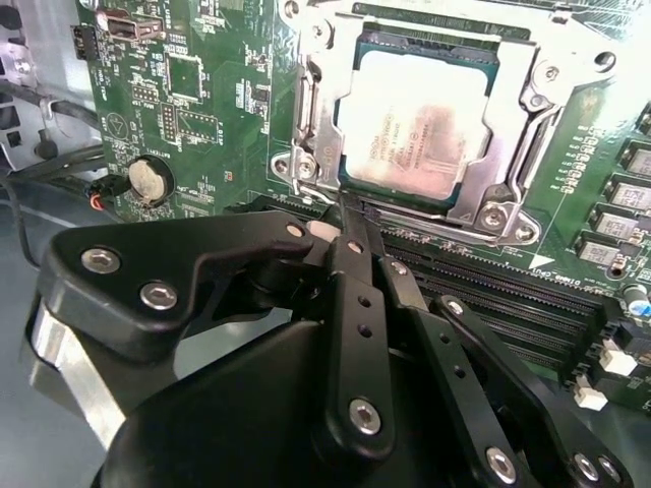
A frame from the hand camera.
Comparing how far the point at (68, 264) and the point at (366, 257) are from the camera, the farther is the point at (366, 257).
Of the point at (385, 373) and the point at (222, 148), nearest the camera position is the point at (385, 373).
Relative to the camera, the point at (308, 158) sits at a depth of 15.0 centimetres.
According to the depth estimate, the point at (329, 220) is 15.1 centimetres from the camera.
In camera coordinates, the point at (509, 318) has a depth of 15.8 centimetres.
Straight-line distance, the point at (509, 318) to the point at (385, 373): 10.5 centimetres.
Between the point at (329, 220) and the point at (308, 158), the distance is 2.4 centimetres.
